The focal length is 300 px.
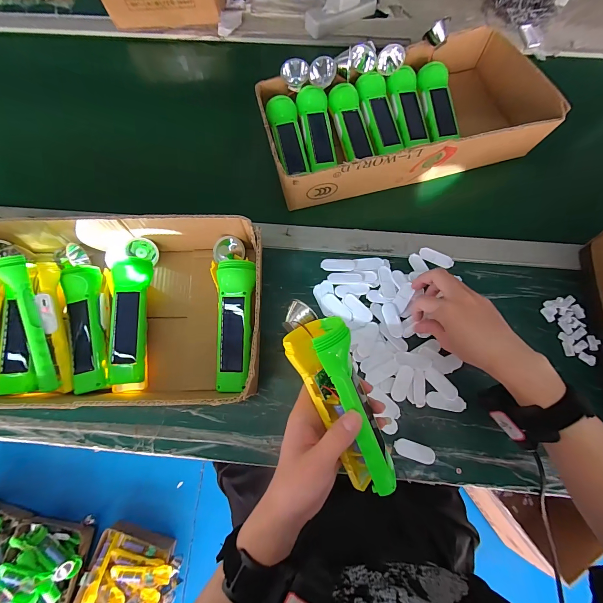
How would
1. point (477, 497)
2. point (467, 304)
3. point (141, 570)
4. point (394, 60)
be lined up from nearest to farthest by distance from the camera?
point (467, 304)
point (394, 60)
point (141, 570)
point (477, 497)

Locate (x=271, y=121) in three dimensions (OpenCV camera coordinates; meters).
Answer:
(-0.048, -0.290, 0.486)

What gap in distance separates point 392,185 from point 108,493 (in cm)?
135.7

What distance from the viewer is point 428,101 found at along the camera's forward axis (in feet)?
1.625

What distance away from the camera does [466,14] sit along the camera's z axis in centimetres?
59.1

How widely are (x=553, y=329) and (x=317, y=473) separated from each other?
0.397 metres

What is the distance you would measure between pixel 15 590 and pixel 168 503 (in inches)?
16.16

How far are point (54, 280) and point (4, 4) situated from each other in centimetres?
73.4

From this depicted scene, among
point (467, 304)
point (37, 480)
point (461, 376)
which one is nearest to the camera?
point (467, 304)

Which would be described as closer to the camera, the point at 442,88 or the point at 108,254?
the point at 108,254

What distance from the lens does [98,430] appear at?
15.78 inches

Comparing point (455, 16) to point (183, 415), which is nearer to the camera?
point (183, 415)

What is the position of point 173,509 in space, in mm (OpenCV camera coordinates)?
(-448, 729, 1058)

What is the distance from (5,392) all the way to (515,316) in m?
0.684

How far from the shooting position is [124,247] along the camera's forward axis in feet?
1.382

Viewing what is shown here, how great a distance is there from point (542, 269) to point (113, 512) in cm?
143.7

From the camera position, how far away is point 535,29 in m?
0.572

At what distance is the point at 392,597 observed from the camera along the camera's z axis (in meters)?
0.307

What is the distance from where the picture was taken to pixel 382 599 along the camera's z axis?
1.009 feet

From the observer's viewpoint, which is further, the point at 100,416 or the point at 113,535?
the point at 113,535

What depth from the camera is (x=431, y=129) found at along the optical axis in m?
0.482

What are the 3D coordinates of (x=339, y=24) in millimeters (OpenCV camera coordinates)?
(74, -533, 580)

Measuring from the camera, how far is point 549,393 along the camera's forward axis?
29.7 centimetres
